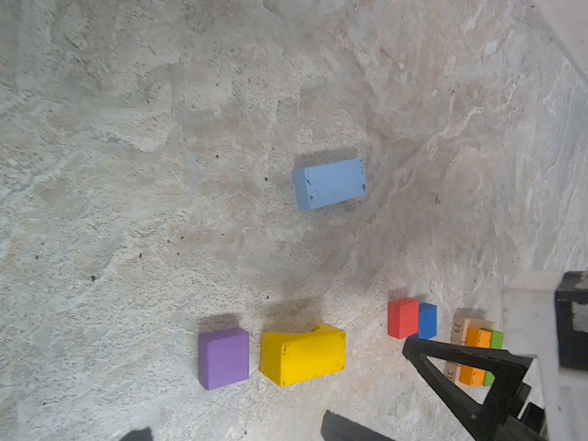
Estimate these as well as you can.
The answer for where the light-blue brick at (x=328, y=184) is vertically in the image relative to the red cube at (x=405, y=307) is up.
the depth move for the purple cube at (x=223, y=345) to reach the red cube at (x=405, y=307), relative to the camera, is farther
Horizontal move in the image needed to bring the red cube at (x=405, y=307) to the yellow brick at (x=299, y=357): left.
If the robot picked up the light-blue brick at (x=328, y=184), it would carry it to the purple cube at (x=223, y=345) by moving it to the left in the frame.
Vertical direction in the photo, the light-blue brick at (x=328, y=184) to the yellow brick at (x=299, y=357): down.
